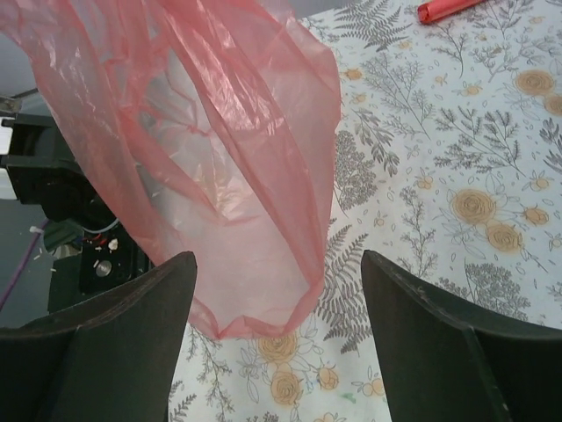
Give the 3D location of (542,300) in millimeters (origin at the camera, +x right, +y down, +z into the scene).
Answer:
(228, 74, 297)

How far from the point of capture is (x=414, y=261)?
335 millimetres

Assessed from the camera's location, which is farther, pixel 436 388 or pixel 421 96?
pixel 421 96

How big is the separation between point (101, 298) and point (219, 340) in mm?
270

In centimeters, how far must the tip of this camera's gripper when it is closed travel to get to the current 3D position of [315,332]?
20.2

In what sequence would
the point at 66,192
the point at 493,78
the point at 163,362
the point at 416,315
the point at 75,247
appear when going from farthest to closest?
the point at 75,247
the point at 493,78
the point at 66,192
the point at 163,362
the point at 416,315

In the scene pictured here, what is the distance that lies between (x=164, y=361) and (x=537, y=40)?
1.771ft

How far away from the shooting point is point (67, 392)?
0.205ft

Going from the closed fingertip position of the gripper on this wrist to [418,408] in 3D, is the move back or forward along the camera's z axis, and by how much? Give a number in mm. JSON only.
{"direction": "back", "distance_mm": 60}

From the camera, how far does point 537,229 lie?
1.063ft

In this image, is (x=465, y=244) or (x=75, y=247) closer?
(x=465, y=244)

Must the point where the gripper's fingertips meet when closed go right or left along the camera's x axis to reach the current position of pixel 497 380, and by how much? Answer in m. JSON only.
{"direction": "right", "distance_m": 0.038}

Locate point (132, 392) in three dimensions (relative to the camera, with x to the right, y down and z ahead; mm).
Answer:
(-38, 46, 88)

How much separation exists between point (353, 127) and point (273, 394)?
1.009 feet

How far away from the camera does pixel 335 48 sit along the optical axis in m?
0.491

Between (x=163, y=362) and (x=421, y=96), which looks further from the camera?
(x=421, y=96)

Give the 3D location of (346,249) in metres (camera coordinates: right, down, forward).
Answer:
(0.067, 0.035, 0.356)

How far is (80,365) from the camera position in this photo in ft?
0.214

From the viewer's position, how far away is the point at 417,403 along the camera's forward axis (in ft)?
0.296

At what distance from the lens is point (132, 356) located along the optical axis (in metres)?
0.087

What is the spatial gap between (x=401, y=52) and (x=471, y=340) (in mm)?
482

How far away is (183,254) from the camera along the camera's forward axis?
0.460ft

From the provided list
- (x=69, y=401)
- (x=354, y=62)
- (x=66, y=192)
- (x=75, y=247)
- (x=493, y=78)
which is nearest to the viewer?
(x=69, y=401)

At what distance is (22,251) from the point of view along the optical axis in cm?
45.1

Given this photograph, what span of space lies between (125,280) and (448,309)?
1.248 ft

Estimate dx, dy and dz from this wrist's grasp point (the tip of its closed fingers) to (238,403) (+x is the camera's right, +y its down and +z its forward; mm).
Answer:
(-38, 153, 164)
